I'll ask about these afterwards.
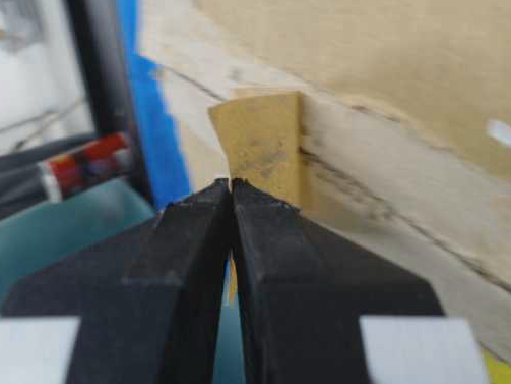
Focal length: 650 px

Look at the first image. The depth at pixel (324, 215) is 7.7 in.
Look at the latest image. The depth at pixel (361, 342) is 2.7 in.
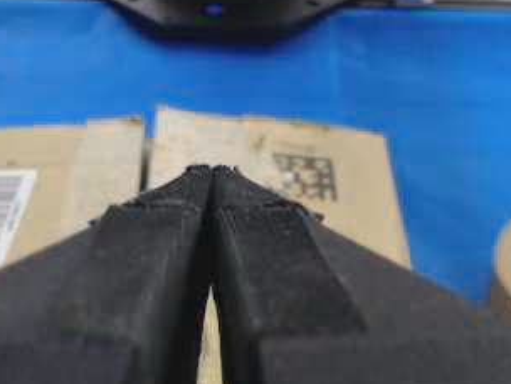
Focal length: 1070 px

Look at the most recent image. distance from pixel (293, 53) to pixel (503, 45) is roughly 6.2 in
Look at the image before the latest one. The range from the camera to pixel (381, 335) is 2.7 in.
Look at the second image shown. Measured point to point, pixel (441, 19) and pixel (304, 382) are 30.5 in apart.
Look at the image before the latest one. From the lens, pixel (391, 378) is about 2.5 in away.
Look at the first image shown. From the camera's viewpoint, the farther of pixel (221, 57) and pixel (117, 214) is pixel (117, 214).
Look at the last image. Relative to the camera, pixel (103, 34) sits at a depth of 30.5 in.
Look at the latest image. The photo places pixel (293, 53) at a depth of 30.1 in.
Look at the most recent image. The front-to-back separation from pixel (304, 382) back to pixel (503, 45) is 28.4 in.
